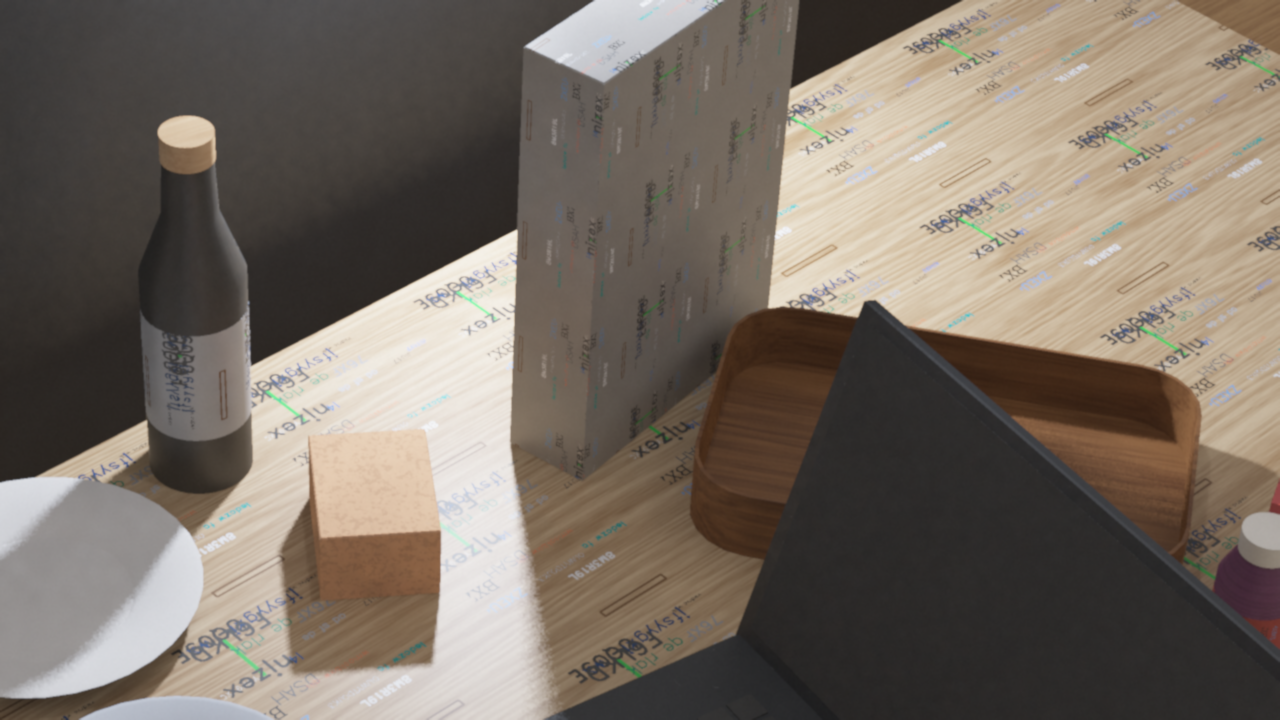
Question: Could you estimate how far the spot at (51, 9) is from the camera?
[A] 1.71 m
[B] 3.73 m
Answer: A

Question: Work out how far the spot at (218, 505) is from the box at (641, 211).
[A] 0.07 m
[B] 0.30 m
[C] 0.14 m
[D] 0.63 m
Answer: B

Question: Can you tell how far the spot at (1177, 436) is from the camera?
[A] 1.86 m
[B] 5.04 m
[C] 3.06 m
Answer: A

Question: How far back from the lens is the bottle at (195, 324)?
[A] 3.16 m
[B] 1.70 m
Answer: B

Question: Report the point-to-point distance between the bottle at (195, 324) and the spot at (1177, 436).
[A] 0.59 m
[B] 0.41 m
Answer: A

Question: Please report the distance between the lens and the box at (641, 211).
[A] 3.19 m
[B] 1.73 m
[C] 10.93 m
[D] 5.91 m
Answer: B

